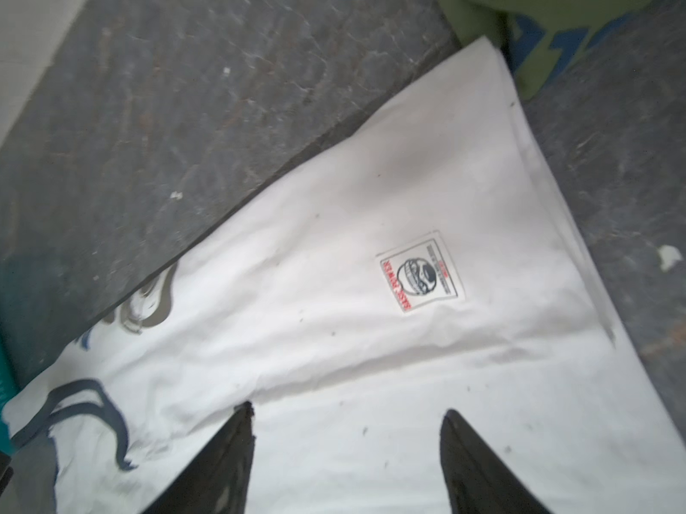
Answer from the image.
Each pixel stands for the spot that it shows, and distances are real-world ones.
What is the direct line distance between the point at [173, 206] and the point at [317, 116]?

about 6.2 inches

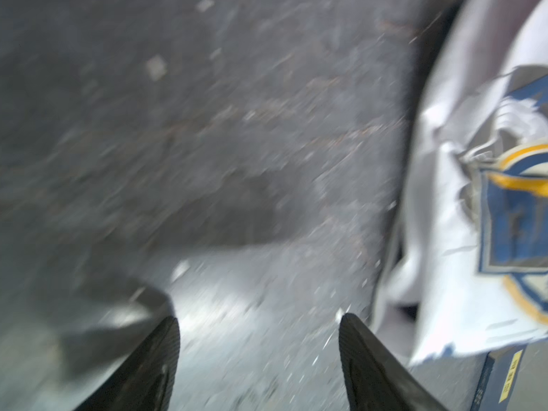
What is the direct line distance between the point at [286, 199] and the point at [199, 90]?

about 2.2 inches

